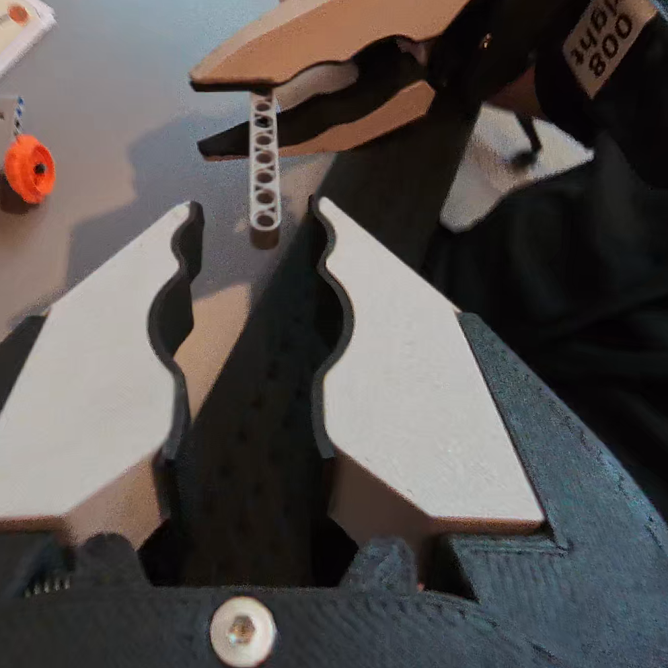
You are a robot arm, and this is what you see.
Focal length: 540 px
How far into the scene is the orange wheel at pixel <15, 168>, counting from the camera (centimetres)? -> I'd say 28.0 cm.
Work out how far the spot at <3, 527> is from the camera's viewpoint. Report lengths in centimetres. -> 6.2 cm, roughly.
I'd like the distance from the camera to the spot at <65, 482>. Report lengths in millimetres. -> Maybe 67 mm.
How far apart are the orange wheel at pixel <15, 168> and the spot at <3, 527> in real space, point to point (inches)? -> ~11.3 in
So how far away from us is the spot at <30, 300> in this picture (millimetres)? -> Close to 304 mm.
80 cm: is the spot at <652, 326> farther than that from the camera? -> No
